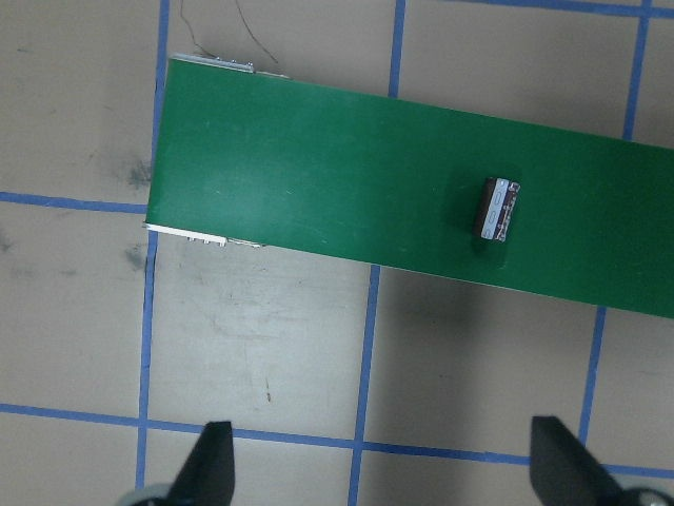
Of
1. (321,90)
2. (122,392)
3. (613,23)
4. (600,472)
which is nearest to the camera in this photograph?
(600,472)

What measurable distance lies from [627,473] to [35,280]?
683 millimetres

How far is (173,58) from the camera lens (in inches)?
17.18

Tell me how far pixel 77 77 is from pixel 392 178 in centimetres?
35.3

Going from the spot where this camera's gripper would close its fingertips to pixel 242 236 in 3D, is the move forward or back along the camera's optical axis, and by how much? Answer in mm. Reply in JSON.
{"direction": "forward", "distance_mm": 287}

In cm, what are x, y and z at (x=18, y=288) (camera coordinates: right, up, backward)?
(-35.6, -4.0, -53.5)

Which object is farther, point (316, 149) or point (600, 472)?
point (316, 149)

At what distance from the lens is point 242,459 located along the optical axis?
0.544 meters

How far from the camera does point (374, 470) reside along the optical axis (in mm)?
540

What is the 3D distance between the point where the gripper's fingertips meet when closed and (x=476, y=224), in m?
0.306

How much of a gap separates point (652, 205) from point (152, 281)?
1.647 ft

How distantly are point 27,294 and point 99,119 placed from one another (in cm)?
20.8

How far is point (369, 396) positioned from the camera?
0.533 m

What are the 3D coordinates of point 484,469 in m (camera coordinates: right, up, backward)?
(0.158, -0.240, -0.536)

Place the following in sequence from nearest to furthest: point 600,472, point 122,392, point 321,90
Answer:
point 600,472, point 321,90, point 122,392

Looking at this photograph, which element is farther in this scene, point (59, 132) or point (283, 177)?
point (59, 132)

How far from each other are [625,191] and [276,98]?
1.070ft

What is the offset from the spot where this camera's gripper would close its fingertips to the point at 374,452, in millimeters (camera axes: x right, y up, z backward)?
(24, -163, -378)

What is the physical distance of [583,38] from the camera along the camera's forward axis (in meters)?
0.493

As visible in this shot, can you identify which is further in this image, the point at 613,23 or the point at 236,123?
the point at 613,23

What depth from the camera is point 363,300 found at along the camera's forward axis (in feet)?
1.718

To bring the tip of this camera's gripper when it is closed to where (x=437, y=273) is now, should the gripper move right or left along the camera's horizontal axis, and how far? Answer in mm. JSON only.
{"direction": "right", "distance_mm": 76}

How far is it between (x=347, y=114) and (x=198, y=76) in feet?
0.452

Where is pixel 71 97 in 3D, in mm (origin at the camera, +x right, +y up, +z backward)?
(-287, 164, -515)

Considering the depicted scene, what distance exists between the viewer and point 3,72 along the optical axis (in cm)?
51.5

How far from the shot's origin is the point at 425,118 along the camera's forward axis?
0.437 meters

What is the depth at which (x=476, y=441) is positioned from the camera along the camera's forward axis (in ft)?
1.750
